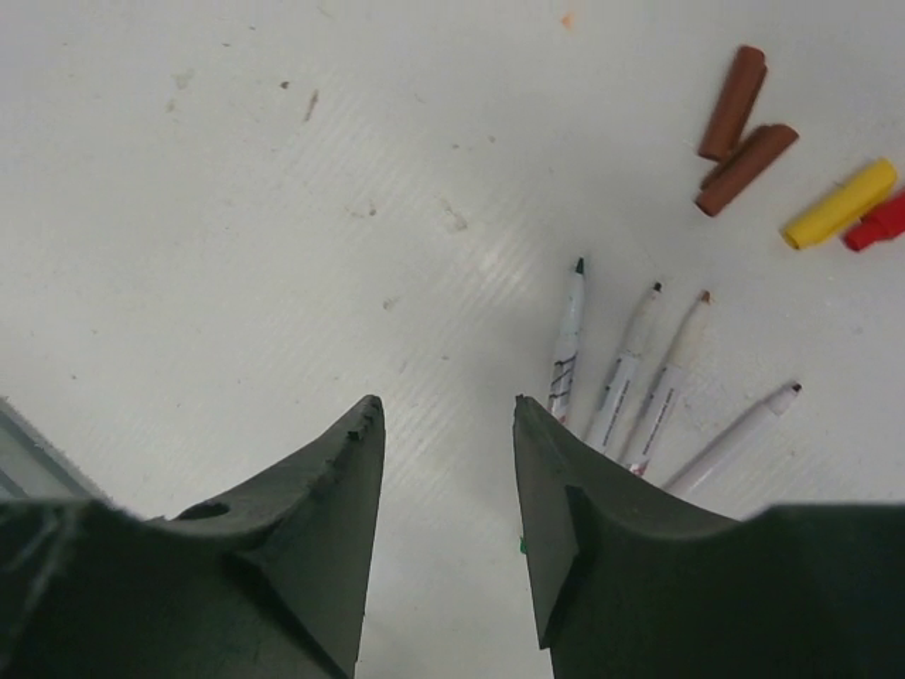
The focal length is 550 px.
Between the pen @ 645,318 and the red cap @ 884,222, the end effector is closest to the pen.
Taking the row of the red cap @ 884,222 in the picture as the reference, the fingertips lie below it.
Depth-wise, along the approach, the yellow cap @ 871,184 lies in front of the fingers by 10 centimeters.
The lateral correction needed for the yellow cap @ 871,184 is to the right.
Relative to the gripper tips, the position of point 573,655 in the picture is lower.
